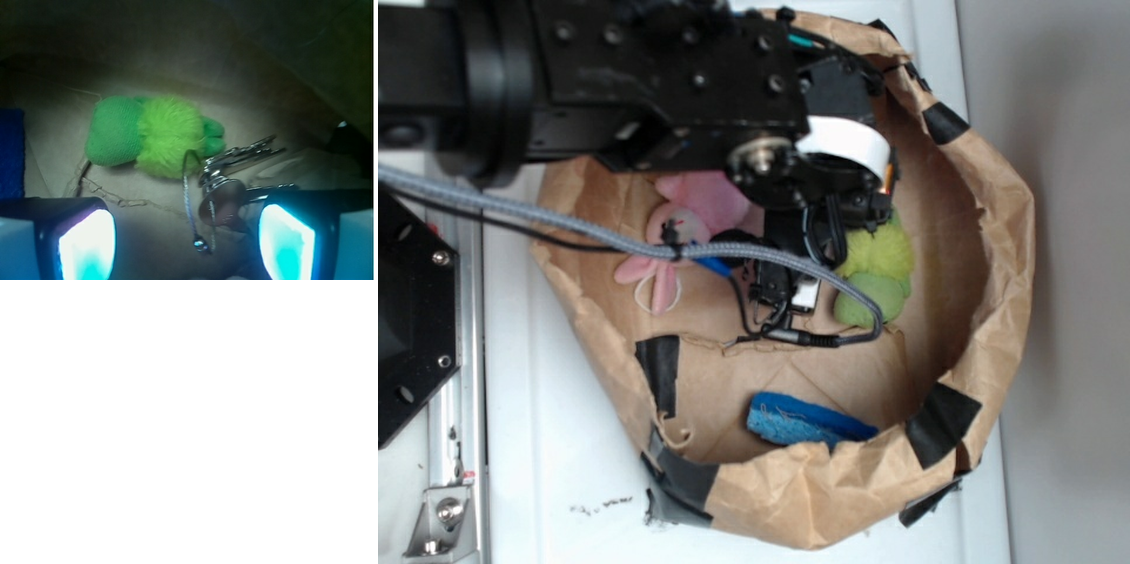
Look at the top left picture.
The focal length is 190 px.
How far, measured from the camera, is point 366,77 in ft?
0.195

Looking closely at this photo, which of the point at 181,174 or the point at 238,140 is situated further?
the point at 238,140

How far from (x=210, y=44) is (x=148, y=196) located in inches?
3.71

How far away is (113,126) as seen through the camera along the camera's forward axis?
0.291 feet

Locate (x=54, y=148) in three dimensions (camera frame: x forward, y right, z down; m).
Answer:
(0.116, -0.076, 0.003)

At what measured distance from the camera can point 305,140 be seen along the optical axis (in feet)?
0.390

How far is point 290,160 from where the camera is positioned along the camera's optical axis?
113 mm

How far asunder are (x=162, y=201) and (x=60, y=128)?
0.078 meters

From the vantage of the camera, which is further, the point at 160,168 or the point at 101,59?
the point at 101,59

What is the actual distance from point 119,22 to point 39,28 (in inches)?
1.78

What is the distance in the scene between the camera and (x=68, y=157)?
11.5cm

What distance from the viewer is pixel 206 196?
0.112m

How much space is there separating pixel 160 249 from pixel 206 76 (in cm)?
10.7

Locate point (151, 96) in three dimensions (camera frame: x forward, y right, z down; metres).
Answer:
(0.125, -0.017, -0.030)

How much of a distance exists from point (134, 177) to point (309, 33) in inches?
4.30

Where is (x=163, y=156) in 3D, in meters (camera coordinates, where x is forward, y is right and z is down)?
(0.091, -0.006, 0.007)

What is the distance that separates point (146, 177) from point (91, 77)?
0.245 ft

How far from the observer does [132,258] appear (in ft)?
0.351

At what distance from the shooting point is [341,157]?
0.364ft

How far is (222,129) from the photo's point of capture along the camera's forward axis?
0.112 m
